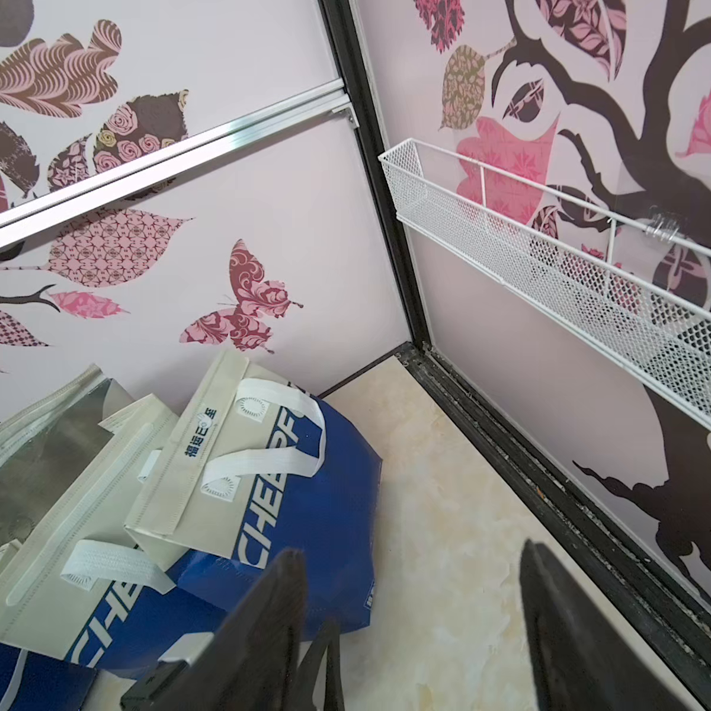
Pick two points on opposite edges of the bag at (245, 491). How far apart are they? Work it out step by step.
Real size ≈ 24.3 cm
Edges: (168, 446), (372, 565)
Size in the image = √((372 - 168)² + (565 - 446)²) = 236 px
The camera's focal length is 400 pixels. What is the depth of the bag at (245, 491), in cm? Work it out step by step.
Distance from the camera = focal length · real size / size in the image = 400 · 24.3 / 236 = 41.2 cm
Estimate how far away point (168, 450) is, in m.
0.35
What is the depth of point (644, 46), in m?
0.23
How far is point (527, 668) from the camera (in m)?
0.40
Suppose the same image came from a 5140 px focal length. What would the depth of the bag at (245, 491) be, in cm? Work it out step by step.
Distance from the camera = focal length · real size / size in the image = 5140 · 24.3 / 236 = 529.2 cm
